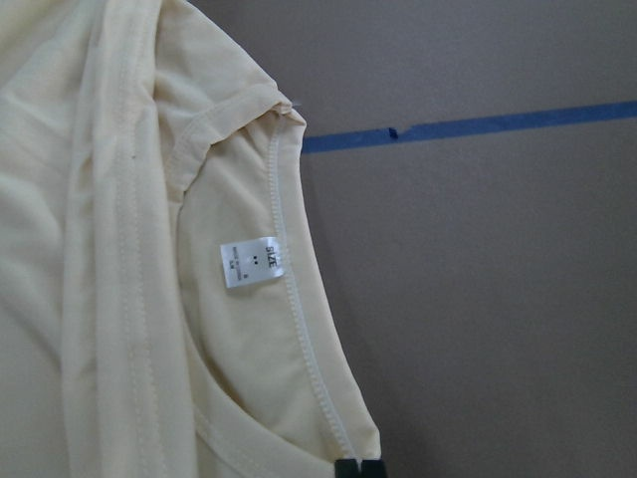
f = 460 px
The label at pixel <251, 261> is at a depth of 203mm.
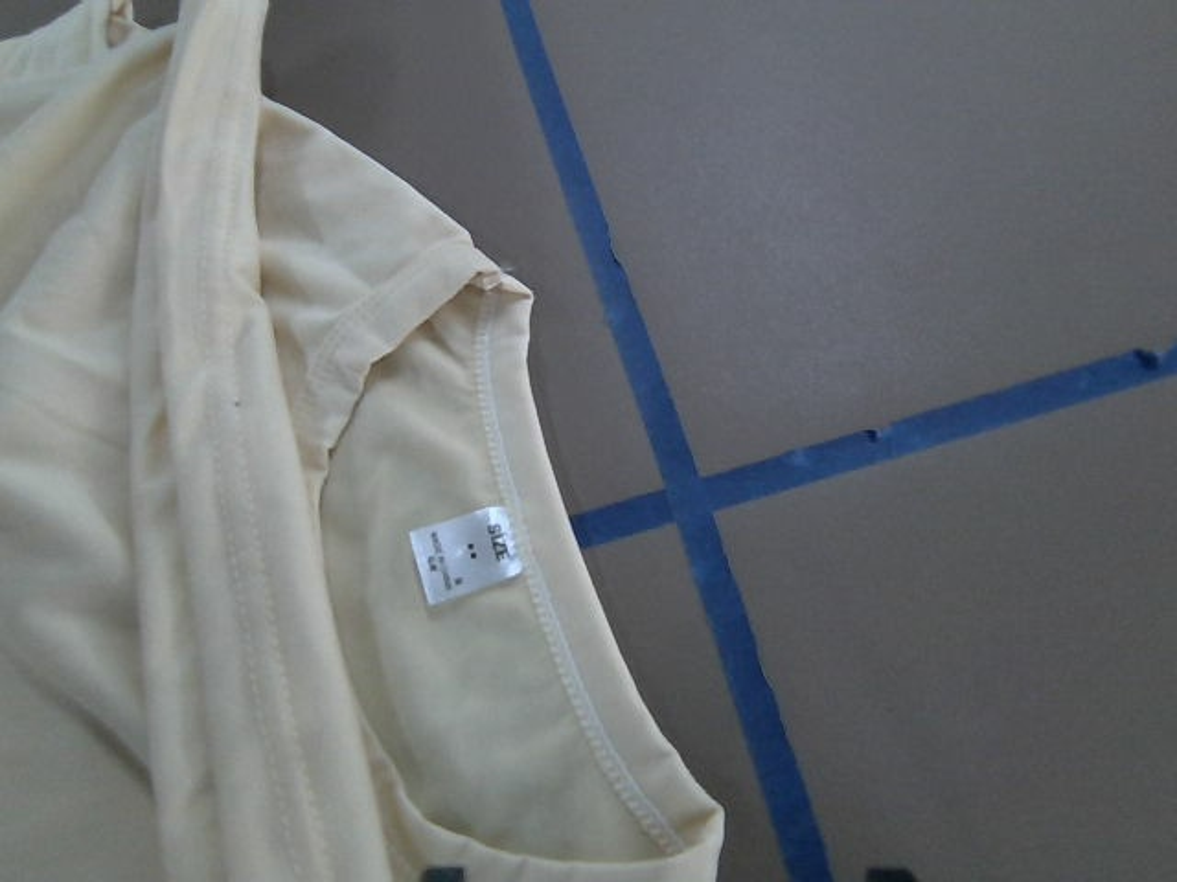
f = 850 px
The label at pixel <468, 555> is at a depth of 218mm.
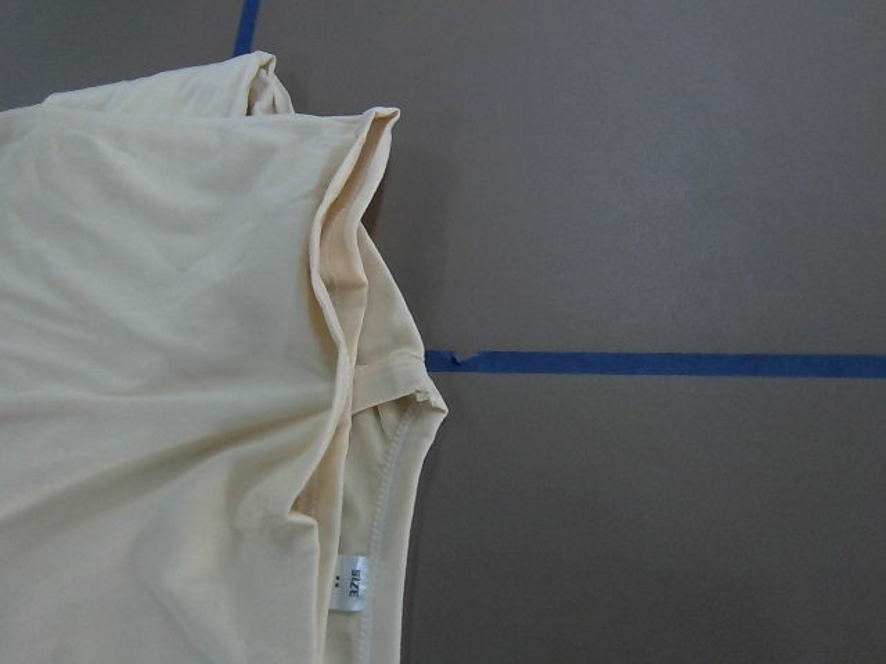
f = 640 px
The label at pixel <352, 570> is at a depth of 256mm.
